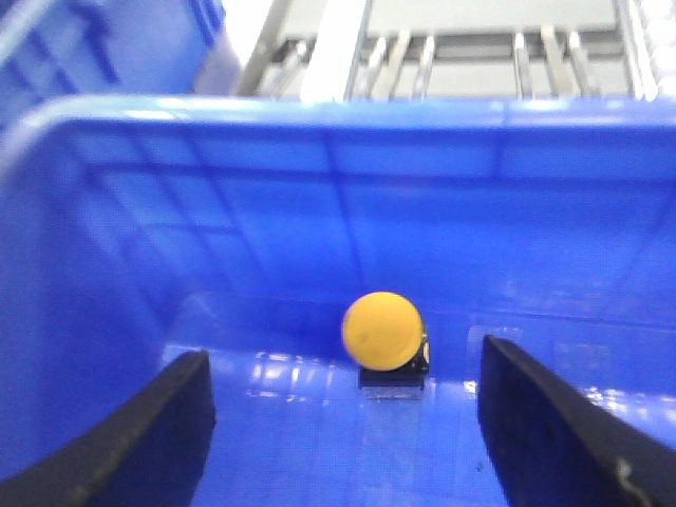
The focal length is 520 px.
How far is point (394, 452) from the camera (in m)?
0.29
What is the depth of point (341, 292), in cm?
32.7
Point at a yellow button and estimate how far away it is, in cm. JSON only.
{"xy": [383, 327], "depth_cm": 24.6}
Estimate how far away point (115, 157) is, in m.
0.26
